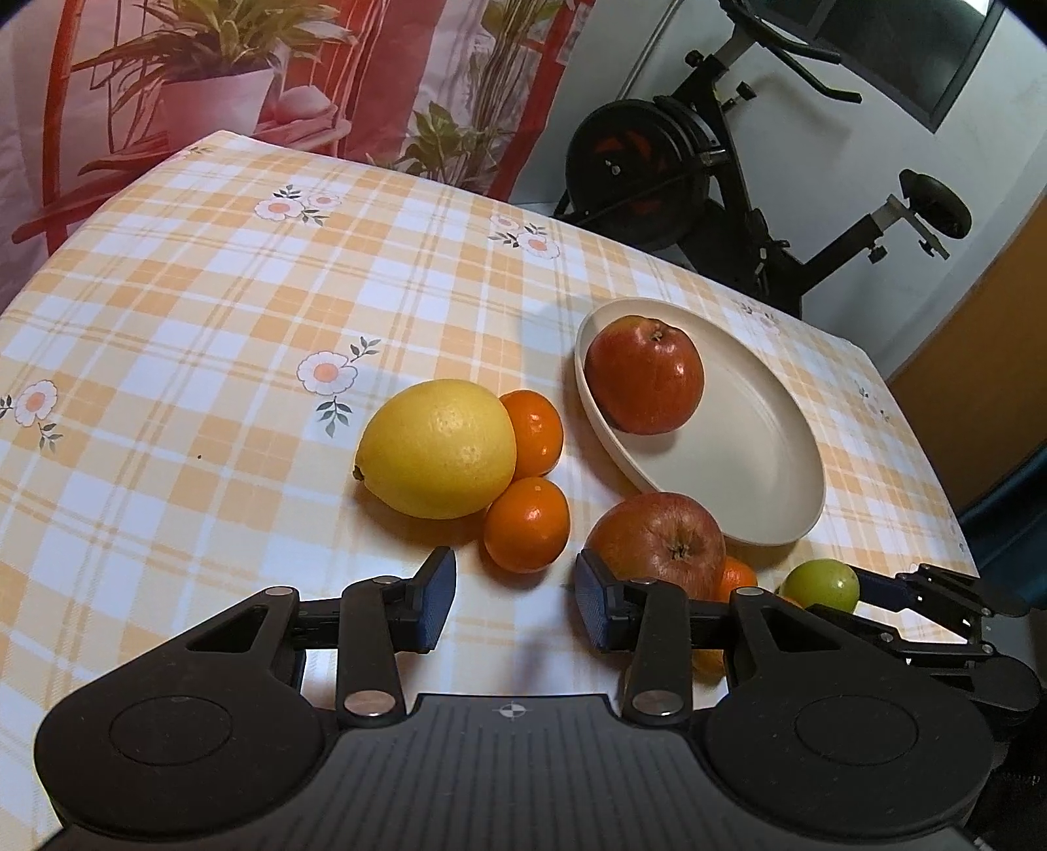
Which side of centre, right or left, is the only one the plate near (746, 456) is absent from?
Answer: Left
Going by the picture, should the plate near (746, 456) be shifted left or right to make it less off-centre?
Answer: Left
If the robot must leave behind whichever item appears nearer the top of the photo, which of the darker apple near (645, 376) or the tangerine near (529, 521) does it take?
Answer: The tangerine
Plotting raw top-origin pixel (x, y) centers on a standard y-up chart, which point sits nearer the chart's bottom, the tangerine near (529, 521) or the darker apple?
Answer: The darker apple
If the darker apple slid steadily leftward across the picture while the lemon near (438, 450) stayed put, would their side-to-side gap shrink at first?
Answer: Yes
